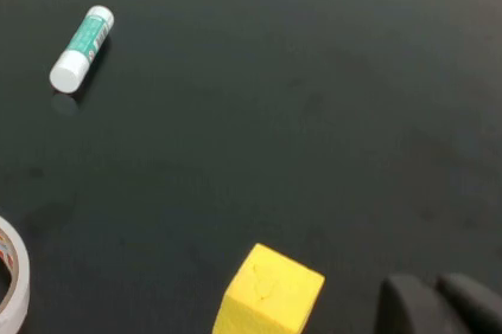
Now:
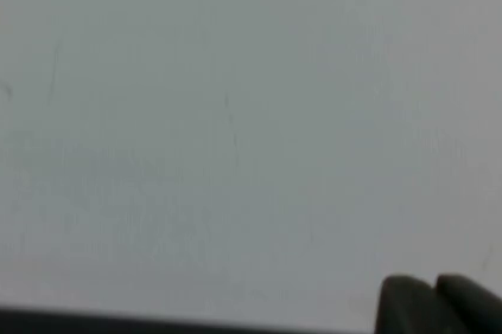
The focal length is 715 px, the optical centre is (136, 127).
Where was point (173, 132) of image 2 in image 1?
out of view
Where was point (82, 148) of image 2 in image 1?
out of view
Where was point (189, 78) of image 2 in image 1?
out of view
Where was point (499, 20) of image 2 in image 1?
out of view
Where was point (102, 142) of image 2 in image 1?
out of view
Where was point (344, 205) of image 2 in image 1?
out of view
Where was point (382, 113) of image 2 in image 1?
out of view
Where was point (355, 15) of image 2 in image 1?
out of view
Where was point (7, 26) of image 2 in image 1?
out of view
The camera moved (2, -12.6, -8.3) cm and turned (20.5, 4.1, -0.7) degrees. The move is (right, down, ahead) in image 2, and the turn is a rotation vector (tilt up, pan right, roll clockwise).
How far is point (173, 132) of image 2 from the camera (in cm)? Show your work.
Match in image 1: out of view, so can't triangulate
Depth ≈ 68.7 cm
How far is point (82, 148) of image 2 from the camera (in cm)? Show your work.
Match in image 1: out of view, so can't triangulate
Depth ≈ 69.5 cm
